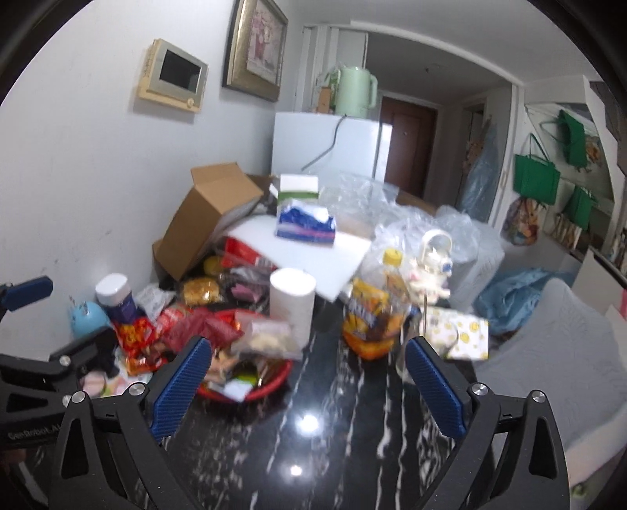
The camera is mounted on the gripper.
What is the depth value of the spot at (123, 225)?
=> 39.6 centimeters
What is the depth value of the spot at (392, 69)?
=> 187.9 centimeters
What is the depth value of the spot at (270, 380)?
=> 31.3 centimeters
